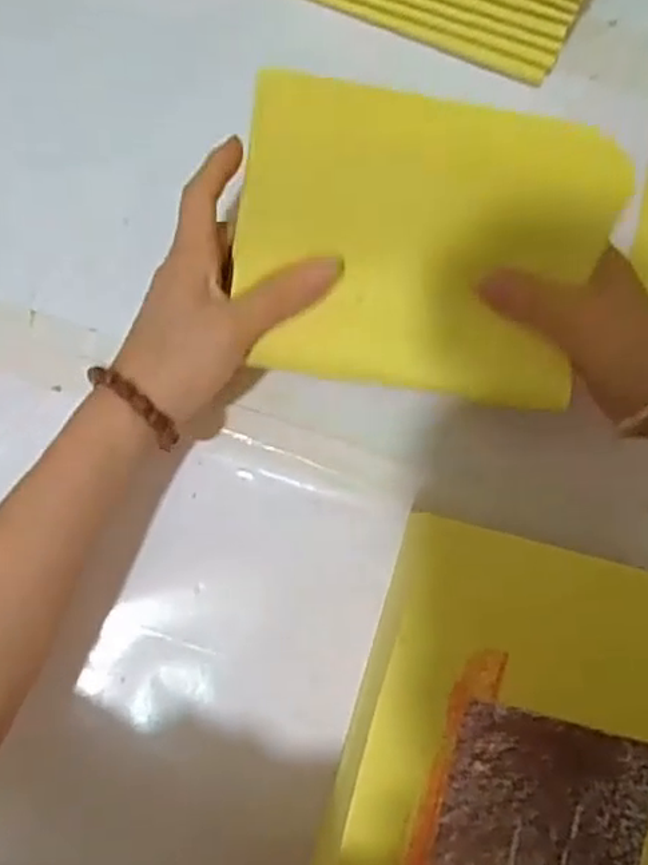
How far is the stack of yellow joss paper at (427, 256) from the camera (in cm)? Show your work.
Endpoints: (241, 185), (607, 246)
Actual size ≈ 16.5 cm
Apparent size = √((607 - 241)² + (246 - 185)²) = 371 px
Focal length ≈ 830 px
Distance = focal length × actual size / apparent size = 830 × 16.5 / 371 = 36.9 cm
